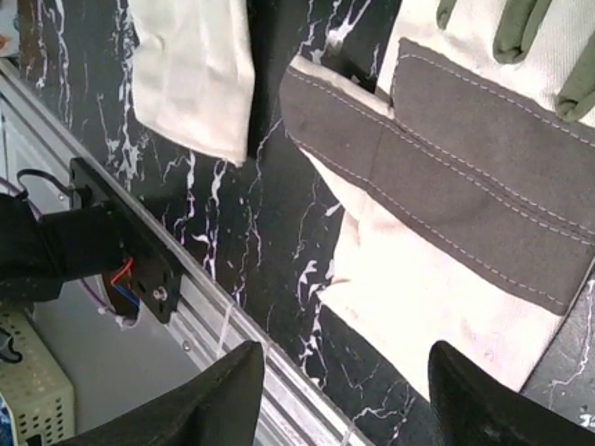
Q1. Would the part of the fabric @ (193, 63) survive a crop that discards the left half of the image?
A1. no

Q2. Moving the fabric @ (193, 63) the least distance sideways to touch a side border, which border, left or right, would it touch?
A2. left

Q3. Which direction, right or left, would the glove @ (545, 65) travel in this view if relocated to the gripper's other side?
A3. left

